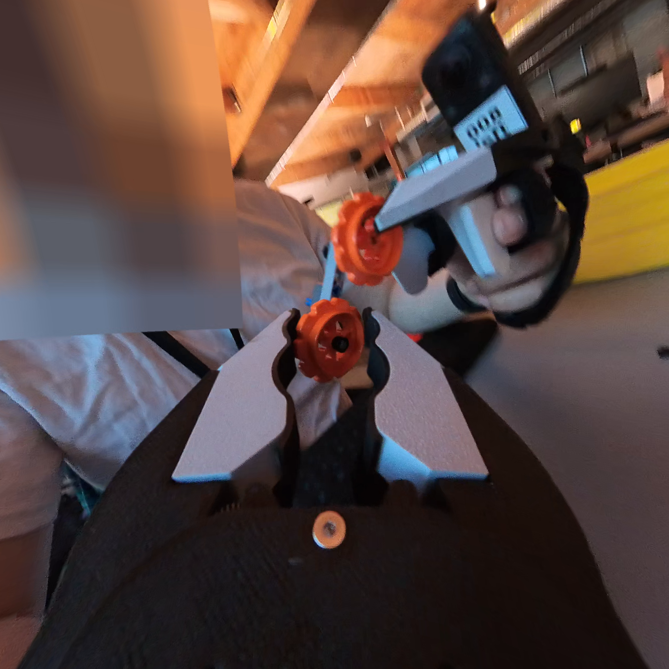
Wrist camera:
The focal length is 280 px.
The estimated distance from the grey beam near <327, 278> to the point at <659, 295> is 0.336 m.
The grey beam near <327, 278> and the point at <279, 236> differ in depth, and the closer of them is the grey beam near <327, 278>.
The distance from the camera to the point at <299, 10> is 2.621 m.
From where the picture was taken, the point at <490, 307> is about 0.200 m away.
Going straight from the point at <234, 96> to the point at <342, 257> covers 4.846 m.
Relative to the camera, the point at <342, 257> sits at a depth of 0.120 m.
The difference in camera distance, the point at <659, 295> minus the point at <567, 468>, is 0.101 m.
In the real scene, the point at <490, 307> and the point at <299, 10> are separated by 3.883 m, point to point.
